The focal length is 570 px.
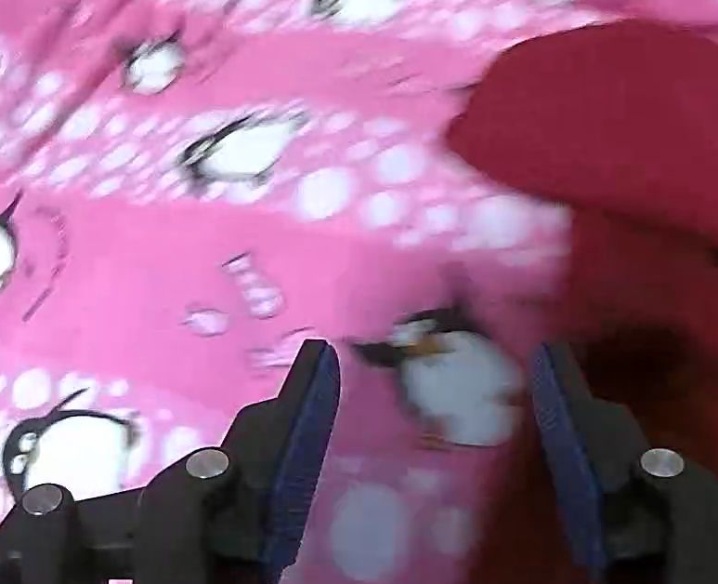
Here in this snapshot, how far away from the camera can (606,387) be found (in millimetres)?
147

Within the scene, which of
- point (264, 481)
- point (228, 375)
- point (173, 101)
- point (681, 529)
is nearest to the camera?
point (681, 529)

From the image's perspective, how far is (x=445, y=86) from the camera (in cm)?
24.2

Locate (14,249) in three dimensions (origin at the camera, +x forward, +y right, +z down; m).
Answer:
(0.202, -0.141, -0.012)

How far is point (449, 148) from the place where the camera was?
21.2cm

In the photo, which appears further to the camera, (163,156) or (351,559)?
(163,156)

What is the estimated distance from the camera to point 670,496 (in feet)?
0.22

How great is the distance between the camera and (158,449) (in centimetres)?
14.4

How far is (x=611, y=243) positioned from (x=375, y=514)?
11.5cm

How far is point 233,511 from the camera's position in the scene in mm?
79

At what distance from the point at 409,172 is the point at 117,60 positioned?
18.1 cm

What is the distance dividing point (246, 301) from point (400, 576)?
3.64 inches

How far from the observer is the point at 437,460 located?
0.14m

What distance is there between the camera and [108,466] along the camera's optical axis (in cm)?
14.1

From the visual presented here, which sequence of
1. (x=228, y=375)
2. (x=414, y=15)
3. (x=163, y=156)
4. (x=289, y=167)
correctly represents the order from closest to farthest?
(x=228, y=375) < (x=289, y=167) < (x=163, y=156) < (x=414, y=15)

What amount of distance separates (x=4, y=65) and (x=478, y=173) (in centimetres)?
24.3

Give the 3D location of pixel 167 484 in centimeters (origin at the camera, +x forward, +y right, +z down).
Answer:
(7.9, -2.9, 2.9)

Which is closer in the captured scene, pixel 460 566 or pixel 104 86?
pixel 460 566

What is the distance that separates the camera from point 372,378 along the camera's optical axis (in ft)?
0.52

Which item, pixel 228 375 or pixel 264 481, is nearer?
pixel 264 481

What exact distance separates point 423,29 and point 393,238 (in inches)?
6.10

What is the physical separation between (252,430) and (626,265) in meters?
0.13

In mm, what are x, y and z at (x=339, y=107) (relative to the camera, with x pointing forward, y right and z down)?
(228, -9, -76)
